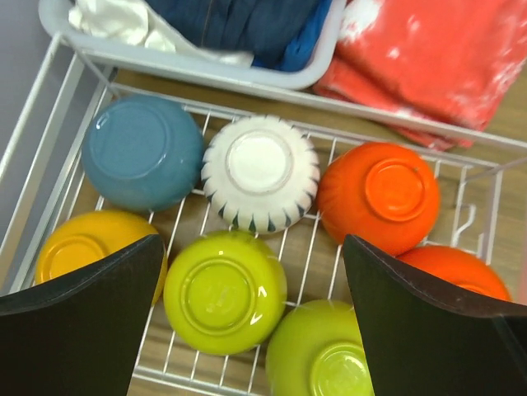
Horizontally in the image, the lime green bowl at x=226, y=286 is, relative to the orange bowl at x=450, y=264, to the left.
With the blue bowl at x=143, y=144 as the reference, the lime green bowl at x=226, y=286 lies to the right in the picture.
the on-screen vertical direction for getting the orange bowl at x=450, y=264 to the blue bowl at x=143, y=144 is up
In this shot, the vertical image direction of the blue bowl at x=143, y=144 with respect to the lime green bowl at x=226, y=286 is up.
